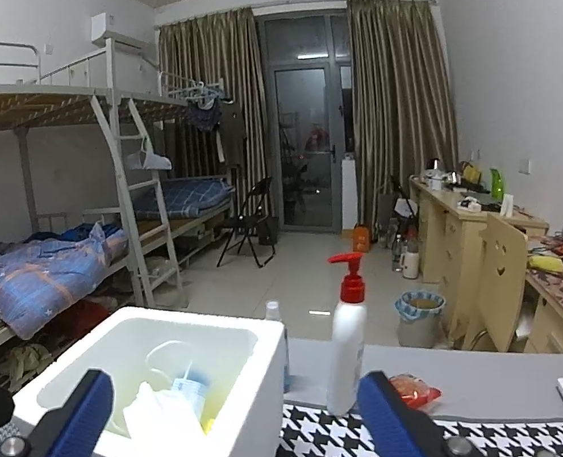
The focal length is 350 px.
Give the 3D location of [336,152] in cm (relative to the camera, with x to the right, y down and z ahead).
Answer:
(62.9, -86.5, 389.3)

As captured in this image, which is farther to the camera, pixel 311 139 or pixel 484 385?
pixel 311 139

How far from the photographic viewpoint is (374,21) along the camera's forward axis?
3.27m

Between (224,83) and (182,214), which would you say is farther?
(224,83)

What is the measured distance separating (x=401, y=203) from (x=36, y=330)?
292.6cm

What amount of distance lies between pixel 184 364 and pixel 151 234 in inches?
74.51

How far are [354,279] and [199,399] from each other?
0.20 m

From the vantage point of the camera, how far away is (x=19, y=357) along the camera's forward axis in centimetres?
127.5

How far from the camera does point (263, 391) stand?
22.8cm

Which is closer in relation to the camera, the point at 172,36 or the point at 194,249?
the point at 194,249

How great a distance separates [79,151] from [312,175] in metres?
2.52

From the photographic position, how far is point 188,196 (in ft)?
11.29

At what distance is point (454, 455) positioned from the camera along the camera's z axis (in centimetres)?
6.9

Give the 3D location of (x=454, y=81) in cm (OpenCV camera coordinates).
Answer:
(186.3, -160.4, 314.7)

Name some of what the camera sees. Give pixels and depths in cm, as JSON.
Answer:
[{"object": "red packet", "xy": [416, 390], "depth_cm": 38.6}, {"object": "white pump bottle", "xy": [347, 347], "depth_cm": 35.9}]

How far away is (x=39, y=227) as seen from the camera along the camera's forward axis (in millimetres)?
2254

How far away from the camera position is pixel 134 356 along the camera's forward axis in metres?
0.31

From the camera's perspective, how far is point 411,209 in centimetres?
297.6
